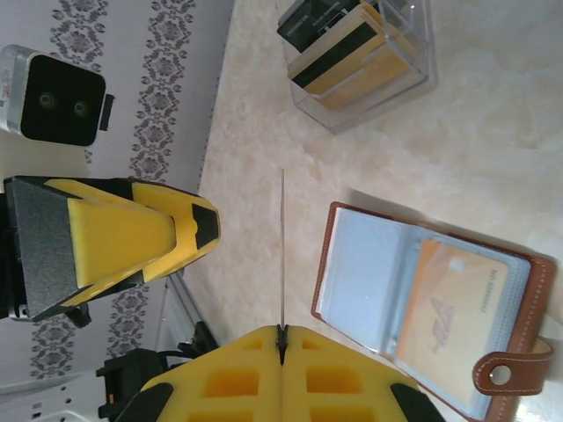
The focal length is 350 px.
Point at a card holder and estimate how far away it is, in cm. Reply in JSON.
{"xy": [383, 242], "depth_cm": 24.8}
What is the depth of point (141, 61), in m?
0.583
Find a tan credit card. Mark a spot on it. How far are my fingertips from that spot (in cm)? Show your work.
Where the fingertips would meet: at (283, 345), depth ≈ 9.3 cm
Tan credit card: at (458, 285), depth ≈ 20.3 cm
Ahead = object depth - fingertip depth = 20.3 - 9.3 = 11.0 cm
Right of the fingertips ≈ 10.4 cm
Down from the fingertips ≈ 0.6 cm
Distance = √(ahead² + right² + down²) = √(11.0² + 10.4² + 0.6²) = 15.1 cm
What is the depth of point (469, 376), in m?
0.195
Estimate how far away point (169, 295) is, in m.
0.715
